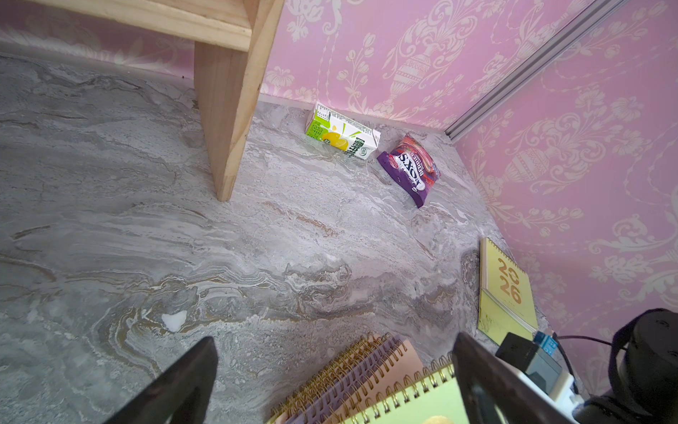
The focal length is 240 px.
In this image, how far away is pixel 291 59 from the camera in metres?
0.421

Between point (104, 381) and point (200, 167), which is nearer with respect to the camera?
point (104, 381)

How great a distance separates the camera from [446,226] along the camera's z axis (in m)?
0.541

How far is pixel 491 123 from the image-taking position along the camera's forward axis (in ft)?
2.375

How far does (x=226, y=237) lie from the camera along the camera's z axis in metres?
0.299

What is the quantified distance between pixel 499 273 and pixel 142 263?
63.4 centimetres

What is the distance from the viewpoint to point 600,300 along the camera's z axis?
1.843 ft

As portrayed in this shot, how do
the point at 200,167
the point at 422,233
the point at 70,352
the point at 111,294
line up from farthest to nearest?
the point at 422,233
the point at 200,167
the point at 111,294
the point at 70,352

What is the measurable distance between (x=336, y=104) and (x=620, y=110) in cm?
61.2

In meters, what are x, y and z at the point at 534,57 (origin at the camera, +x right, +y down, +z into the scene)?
(0.494, -0.365, 0.607)

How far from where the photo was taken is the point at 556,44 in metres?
0.577

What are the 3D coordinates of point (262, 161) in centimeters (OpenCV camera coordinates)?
(-11.9, -7.4, 37.3)

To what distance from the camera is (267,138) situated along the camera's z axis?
1.299 feet

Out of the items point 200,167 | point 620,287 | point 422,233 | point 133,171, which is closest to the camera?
point 133,171

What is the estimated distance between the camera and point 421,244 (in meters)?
0.474

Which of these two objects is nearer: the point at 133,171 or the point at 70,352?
the point at 70,352

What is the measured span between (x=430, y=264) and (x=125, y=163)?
48.3cm

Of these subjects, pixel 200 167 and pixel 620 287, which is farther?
pixel 620 287

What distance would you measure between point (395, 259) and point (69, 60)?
52.6 cm

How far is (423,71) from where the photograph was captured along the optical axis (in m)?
0.542

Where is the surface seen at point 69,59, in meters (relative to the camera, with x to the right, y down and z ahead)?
(-0.343, -0.181, 0.300)

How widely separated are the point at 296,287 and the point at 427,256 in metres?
0.272

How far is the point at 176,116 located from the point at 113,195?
0.133m
